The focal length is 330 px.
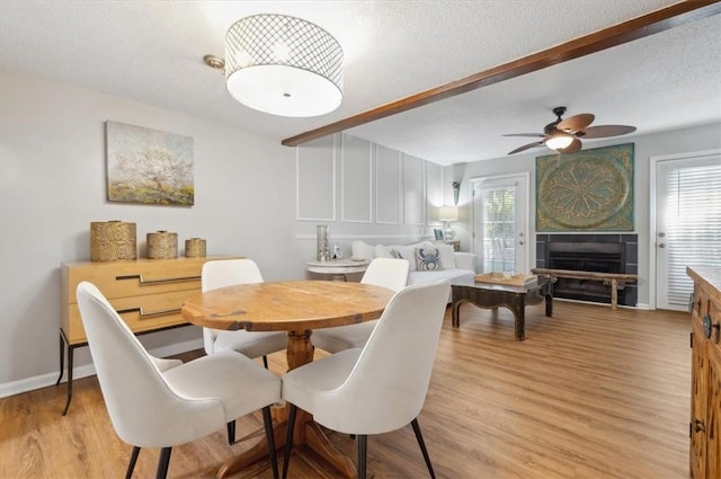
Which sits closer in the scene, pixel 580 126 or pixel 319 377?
pixel 319 377

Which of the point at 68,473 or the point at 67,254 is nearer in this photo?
the point at 68,473

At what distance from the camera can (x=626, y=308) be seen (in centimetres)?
456

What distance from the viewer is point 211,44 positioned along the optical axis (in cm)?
193

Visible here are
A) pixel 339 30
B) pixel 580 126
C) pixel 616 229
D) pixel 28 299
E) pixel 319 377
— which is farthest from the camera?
pixel 616 229

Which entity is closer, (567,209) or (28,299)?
(28,299)

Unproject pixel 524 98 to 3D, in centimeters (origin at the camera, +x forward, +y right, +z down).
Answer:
(308, 152, -131)

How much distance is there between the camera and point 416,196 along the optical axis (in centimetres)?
570

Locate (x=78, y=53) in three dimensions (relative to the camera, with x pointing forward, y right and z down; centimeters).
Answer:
(202, -172, -113)

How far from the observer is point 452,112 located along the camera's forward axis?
3484 mm

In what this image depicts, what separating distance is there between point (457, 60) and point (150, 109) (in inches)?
98.8

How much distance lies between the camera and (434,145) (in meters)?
4.86

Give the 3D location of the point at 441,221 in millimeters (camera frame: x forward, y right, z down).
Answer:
(6254, 1517, -340)

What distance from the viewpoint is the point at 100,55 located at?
205 cm

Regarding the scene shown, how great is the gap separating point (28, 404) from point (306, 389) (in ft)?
6.95

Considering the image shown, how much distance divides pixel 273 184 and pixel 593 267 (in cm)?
466

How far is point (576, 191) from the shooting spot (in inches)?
196

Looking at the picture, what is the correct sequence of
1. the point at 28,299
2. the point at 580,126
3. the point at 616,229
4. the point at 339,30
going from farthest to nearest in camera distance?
the point at 616,229, the point at 580,126, the point at 28,299, the point at 339,30

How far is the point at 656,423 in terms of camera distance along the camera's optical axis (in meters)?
1.82

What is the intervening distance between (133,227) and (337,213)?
7.68 ft

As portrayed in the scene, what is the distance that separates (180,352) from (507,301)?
3130mm

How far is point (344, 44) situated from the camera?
194cm

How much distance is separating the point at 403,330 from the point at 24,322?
278 centimetres
